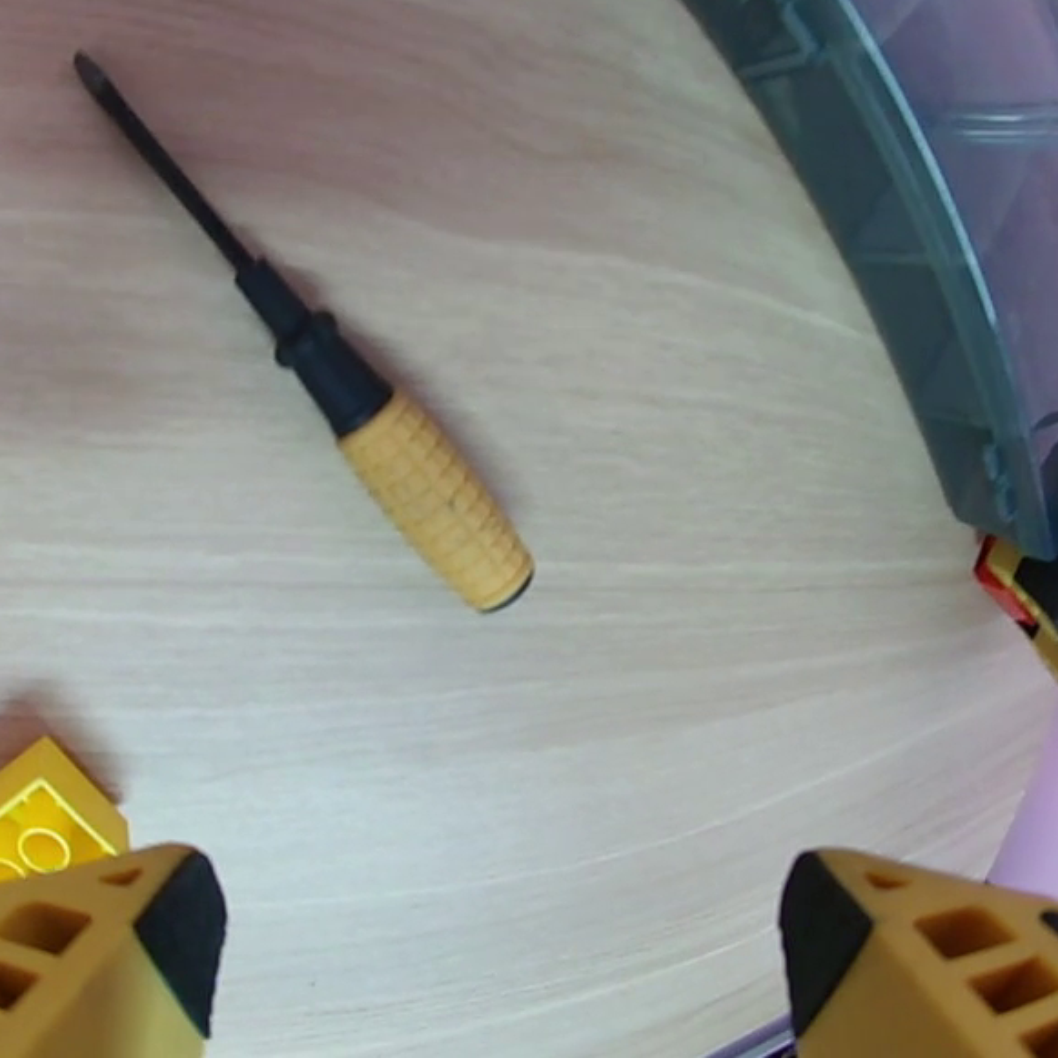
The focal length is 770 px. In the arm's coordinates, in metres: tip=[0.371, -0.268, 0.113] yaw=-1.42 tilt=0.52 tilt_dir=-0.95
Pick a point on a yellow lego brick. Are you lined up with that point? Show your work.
Yellow lego brick: at (26, 838)
Going straight down, the gripper lands at: (304, 626)
Offset right in the image ~ -0.079 m
Offset up in the image ~ -0.036 m
Image right, in the arm's axes = (cos(yaw), sin(yaw)) = (cos(-1.42), sin(-1.42)) = (0.150, -0.989)
Image up, in the arm's axes = (-sin(yaw), cos(yaw)) = (0.989, 0.150)
Move = offset right * image right + offset up * image up = -0.079 * (0.150, -0.989) + (-0.036) * (0.989, 0.150) = (-0.047, 0.073) m
New position = tip + move = (0.371, -0.268) + (-0.047, 0.073) = (0.324, -0.195) m
Distance to move = sqrt((-0.047)**2 + 0.073**2) = 0.087 m
Lined up (within 0.02 m)? 0.087 >= 0.02, so no
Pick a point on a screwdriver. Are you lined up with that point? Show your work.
Screwdriver: at (363, 397)
Going straight down, the gripper lands at: (304, 626)
Offset right in the image ~ 0.011 m
Offset up in the image ~ 0.055 m
Image right, in the arm's axes = (cos(yaw), sin(yaw)) = (cos(-1.42), sin(-1.42)) = (0.150, -0.989)
Image up, in the arm's axes = (-sin(yaw), cos(yaw)) = (0.989, 0.150)
Move = offset right * image right + offset up * image up = 0.011 * (0.150, -0.989) + 0.055 * (0.989, 0.150) = (0.056, -0.003) m
New position = tip + move = (0.371, -0.268) + (0.056, -0.003) = (0.427, -0.271) m
Distance to move = sqrt(0.056**2 + (-0.003)**2) = 0.056 m
Lined up (within 0.02 m)? 0.056 >= 0.02, so no
